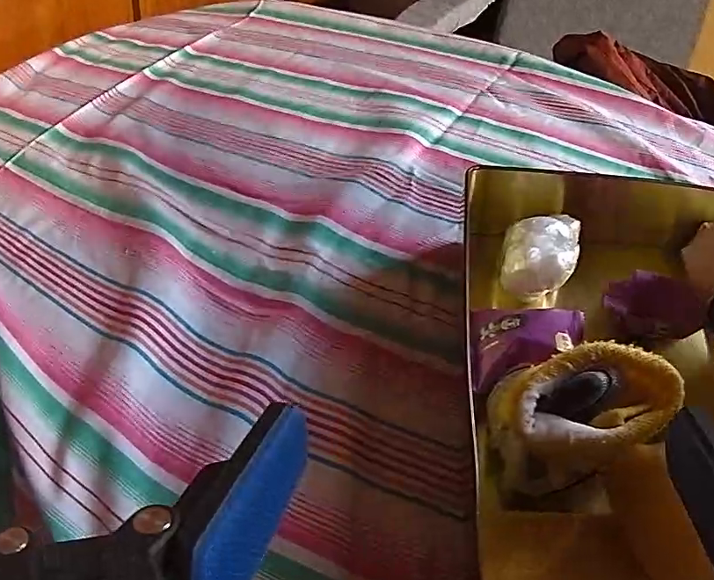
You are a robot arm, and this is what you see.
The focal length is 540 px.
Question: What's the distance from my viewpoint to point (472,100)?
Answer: Maybe 45.5cm.

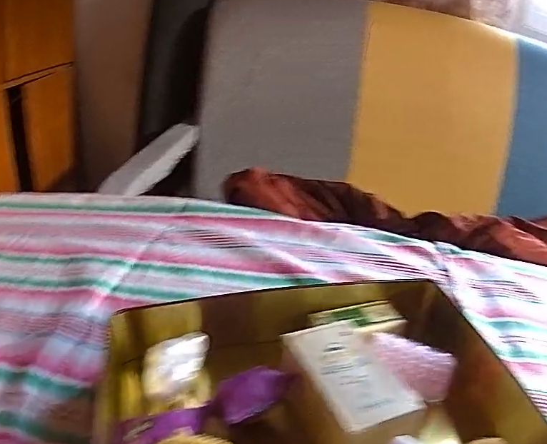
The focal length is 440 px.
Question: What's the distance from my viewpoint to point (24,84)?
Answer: Maybe 101.4cm.

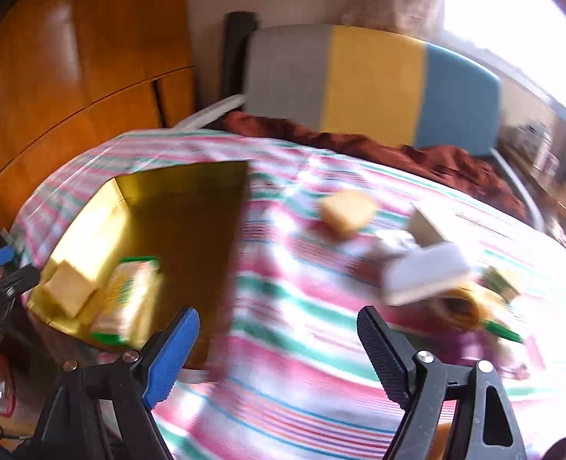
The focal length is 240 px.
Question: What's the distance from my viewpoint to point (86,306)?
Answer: Maybe 21.0cm.

